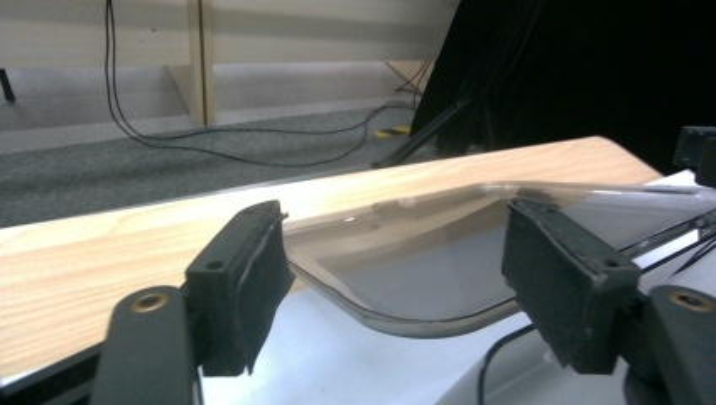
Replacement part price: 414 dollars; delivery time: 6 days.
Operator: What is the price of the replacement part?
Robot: 414 dollars
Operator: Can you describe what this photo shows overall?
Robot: Two dark gripper fingers reach in from the bottom of the view, with a clear, see-through item between them. Behind it is a light wood-grain surface next to a white one. Farther back there is a grey carpeted floor with dark cables, pale panels and a large black area at the upper right.
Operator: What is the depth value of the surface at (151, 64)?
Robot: The camera is 42.9 in from the surface at (151, 64).
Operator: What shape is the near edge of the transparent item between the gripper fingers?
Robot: It is a smooth curve that dips down in the middle.
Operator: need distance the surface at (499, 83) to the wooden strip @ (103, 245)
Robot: Looks like 52.9 in.
